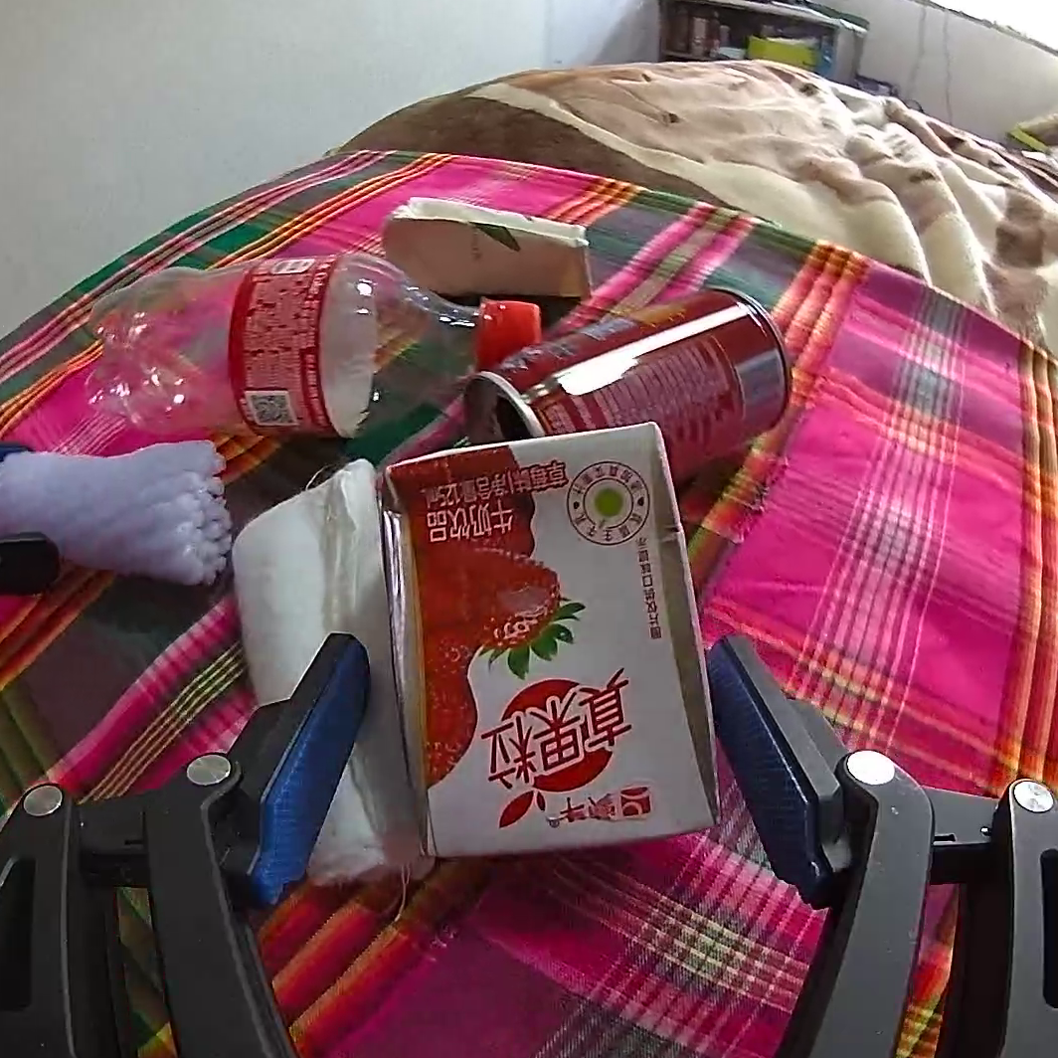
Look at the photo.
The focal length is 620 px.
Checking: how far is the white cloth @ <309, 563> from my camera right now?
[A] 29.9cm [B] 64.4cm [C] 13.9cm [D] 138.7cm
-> [C]
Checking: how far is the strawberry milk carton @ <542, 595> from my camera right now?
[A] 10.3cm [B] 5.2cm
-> [A]
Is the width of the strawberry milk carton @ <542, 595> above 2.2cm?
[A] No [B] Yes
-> [B]
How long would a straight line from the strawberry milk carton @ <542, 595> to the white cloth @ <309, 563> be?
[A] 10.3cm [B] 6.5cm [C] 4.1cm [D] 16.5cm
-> [B]
